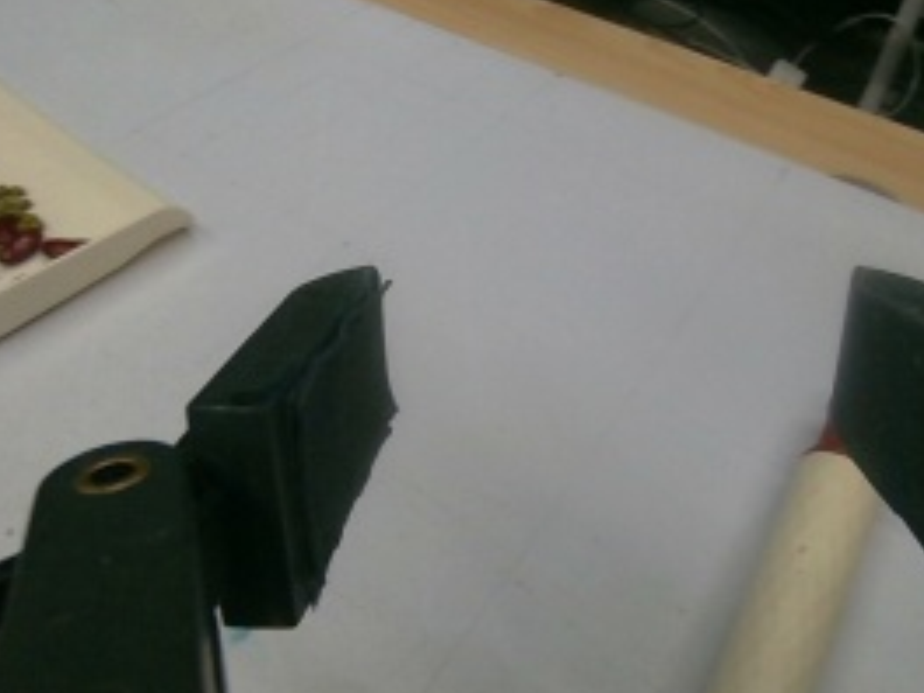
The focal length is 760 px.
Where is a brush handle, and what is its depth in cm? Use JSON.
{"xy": [792, 579], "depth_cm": 18.5}
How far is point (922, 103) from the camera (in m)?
1.609
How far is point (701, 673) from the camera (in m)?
0.186
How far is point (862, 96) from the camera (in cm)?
149.8
